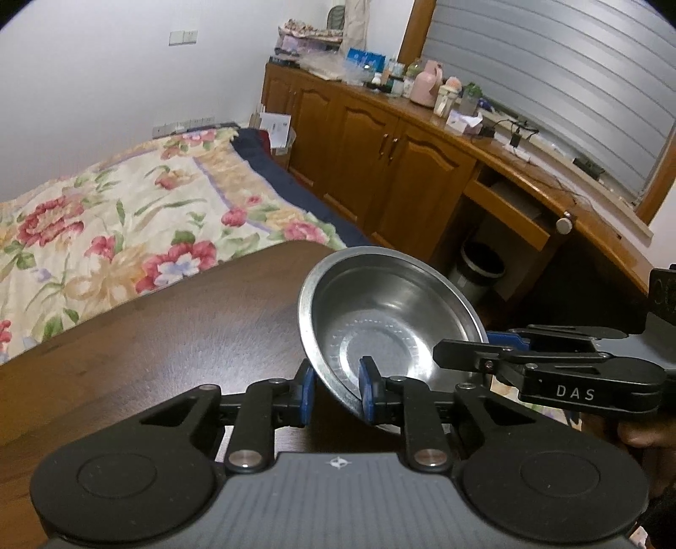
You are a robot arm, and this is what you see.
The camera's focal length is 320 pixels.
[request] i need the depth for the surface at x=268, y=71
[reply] 1.62 m.
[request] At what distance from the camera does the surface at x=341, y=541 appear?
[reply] 0.04 m.
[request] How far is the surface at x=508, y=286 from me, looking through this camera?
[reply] 1.42 m.
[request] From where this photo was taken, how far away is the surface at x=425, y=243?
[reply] 1.30 m.
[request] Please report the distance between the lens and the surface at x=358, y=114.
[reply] 1.29 m.
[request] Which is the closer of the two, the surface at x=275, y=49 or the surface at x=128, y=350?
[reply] The surface at x=128, y=350.
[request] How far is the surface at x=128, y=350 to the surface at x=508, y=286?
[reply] 1.57 m.
